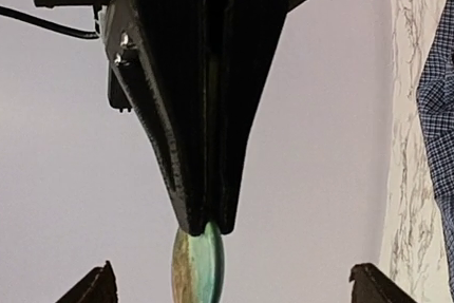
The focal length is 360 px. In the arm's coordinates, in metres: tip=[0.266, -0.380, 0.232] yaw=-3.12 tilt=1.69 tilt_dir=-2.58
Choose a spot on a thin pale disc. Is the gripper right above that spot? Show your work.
Thin pale disc: pixel (197, 263)
Spot straight below the gripper: (233, 286)
Offset right in the image ≈ 0.006 m (as if seen from straight overhead; perspective puts the point's pixel left of the landing spot)
Offset up in the image ≈ 0.007 m
Image right, in the arm's axes = (cos(yaw), sin(yaw)) = (cos(-3.12), sin(-3.12)) = (-1.000, -0.022)
Image up, in the arm's axes = (-sin(yaw), cos(yaw)) = (0.022, -1.000)
Move = offset right × image right + offset up × image up = 0.006 × (-1.000, -0.022) + 0.007 × (0.022, -1.000) = (-0.006, -0.007) m
New position = tip + move = (0.266, -0.380) + (-0.006, -0.007) = (0.260, -0.387) m
Length of the move = √((-0.006)² + (-0.007)²) = 0.009 m
Lined up (within 0.02 m)? 0.009 < 0.02, so yes
